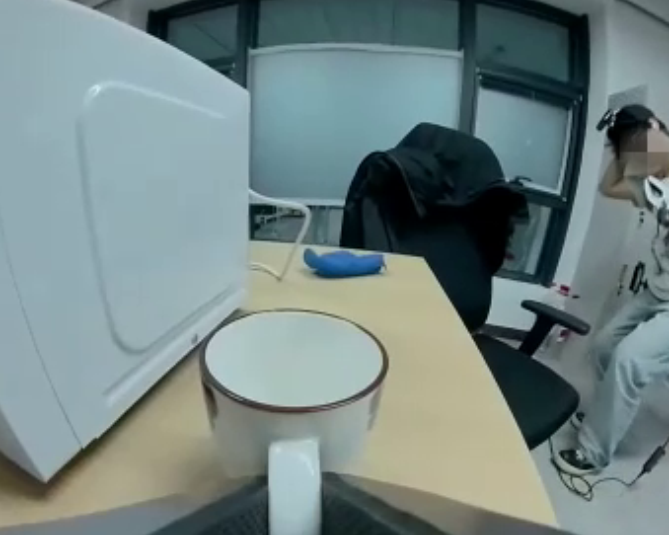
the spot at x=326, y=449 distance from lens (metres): 0.095
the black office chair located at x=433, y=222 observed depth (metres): 0.908
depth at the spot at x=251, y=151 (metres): 2.433
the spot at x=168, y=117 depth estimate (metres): 0.186
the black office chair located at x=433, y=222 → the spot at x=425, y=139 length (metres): 0.246
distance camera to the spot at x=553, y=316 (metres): 0.860
